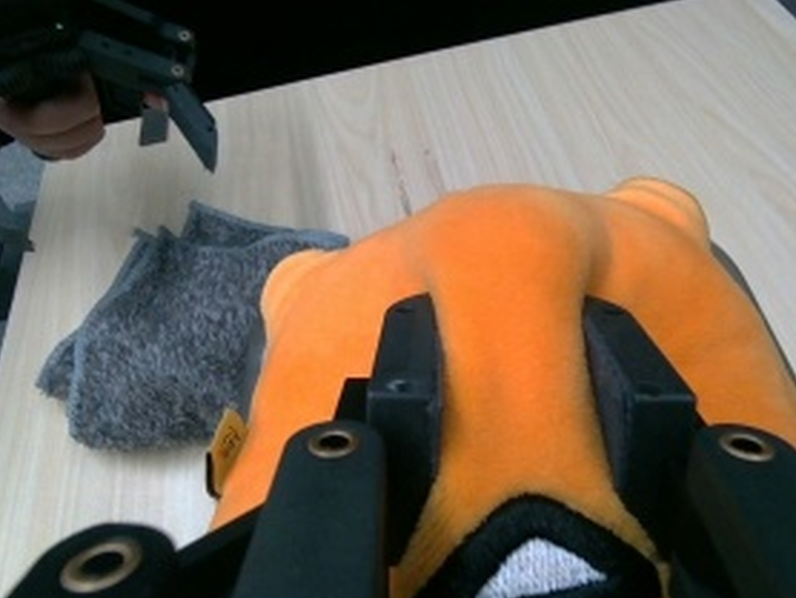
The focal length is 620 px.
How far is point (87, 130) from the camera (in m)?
0.331
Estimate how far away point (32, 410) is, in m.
0.351
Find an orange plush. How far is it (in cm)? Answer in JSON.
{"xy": [513, 247], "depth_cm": 11.6}
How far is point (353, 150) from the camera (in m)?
0.453
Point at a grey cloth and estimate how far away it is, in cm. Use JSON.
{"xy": [147, 376], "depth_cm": 30.4}
